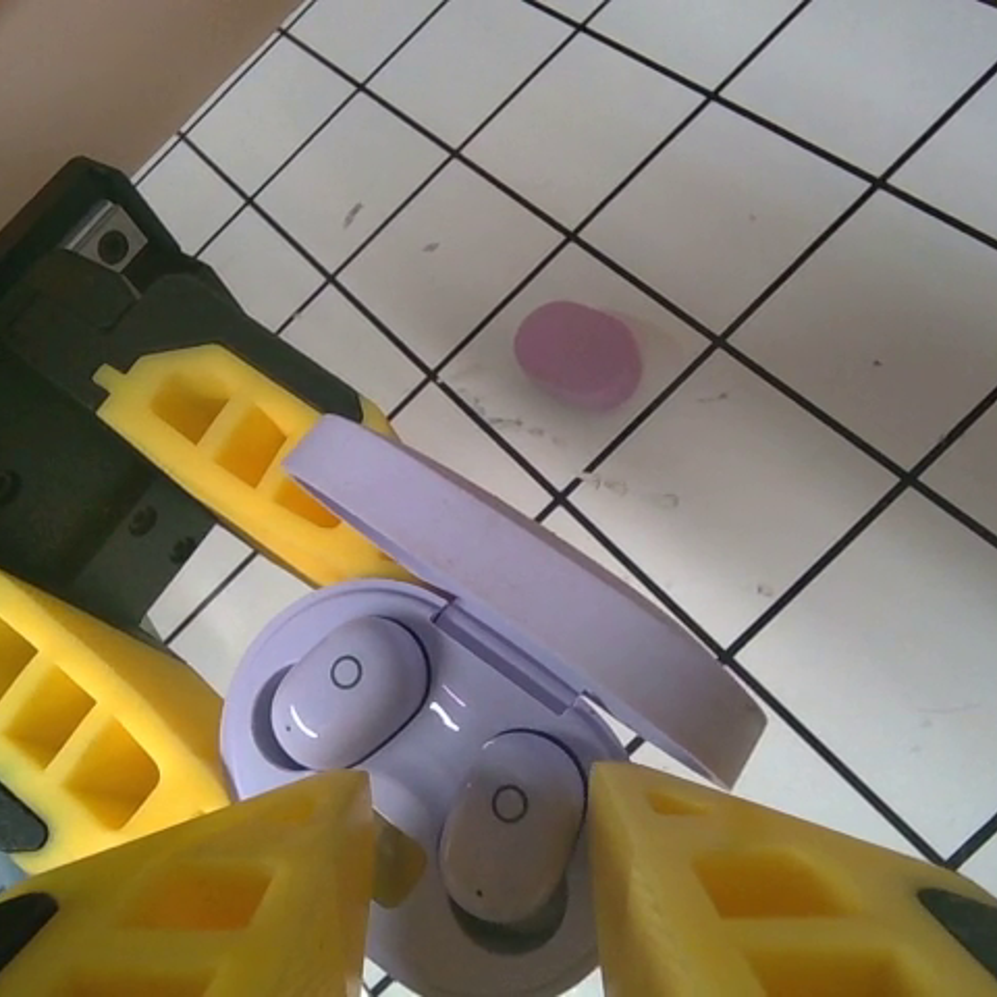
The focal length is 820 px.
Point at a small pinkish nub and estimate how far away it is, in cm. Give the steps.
Location: (580, 354)
Endpoints: (513, 337), (642, 375)
Apparent size = √((642 − 513)² + (375 − 337)²) = 134 px
True size ≈ 6.2 cm
Distance from the camera = focal length × true size ÷ apparent size = 820 × 6.2 ÷ 134 = 37.9 cm
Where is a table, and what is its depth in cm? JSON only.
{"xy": [879, 206], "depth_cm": 36.0}
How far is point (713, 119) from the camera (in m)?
0.408
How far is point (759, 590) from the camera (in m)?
0.327
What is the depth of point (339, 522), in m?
0.117
